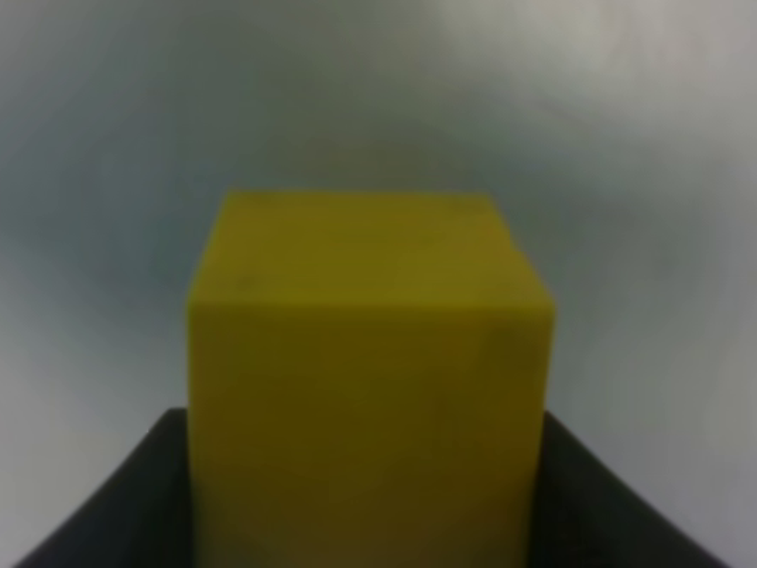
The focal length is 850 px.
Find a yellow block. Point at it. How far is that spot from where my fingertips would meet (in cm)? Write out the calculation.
Where the fingertips would meet: pixel (360, 443), depth ≈ 12.4 cm
Yellow block: pixel (369, 370), depth ≈ 9.6 cm
Ahead = object depth − fingertip depth = 9.6 − 12.4 = -2.8 cm
Right of the fingertips ≈ 0.0 cm
Down from the fingertips ≈ -1.5 cm
Distance = √(ahead² + right² + down²) = √((-2.8)² + 0.0² + (-1.5)²) = 3.2 cm
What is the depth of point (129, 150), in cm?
15.4
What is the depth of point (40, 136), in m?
0.15
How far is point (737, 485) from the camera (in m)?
0.17
